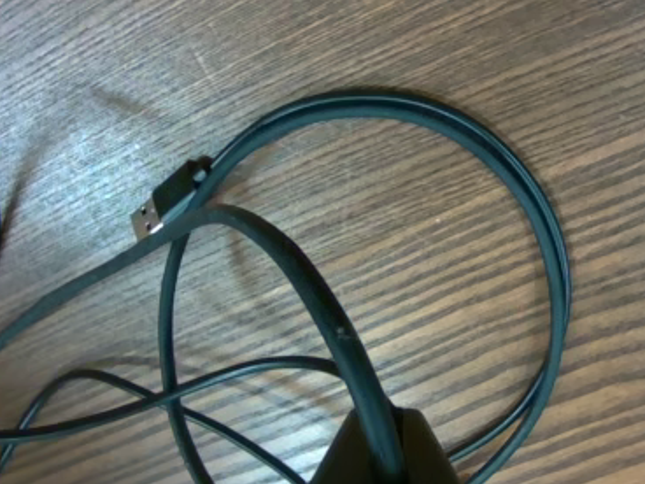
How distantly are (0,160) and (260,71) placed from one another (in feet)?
0.319

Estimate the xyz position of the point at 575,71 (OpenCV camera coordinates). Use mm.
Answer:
(68, -46, 145)

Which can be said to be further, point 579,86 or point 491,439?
point 491,439

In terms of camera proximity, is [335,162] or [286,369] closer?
[335,162]

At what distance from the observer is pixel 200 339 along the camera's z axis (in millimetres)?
203

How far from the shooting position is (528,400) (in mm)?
176

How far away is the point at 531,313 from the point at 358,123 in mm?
78

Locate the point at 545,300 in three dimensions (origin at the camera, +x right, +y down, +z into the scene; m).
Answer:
(0.068, 0.018, 0.166)

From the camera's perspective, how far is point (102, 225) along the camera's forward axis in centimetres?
19.9

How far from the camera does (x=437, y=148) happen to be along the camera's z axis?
161 millimetres

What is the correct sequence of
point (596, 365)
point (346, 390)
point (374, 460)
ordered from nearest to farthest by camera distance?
point (374, 460)
point (596, 365)
point (346, 390)

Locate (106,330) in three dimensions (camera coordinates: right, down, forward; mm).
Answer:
(-76, 31, 212)

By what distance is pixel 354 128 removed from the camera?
0.545ft

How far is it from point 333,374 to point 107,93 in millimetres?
115

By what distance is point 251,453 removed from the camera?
0.689 feet

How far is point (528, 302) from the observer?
0.550ft

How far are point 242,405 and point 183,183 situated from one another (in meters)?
0.081

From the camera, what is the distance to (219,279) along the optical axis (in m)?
0.193

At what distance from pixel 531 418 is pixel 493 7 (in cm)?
12.5

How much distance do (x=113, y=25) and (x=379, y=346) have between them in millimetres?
128

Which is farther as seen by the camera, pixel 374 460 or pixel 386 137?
pixel 386 137

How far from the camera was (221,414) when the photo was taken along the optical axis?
0.690 ft

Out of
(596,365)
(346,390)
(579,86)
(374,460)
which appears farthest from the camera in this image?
(346,390)
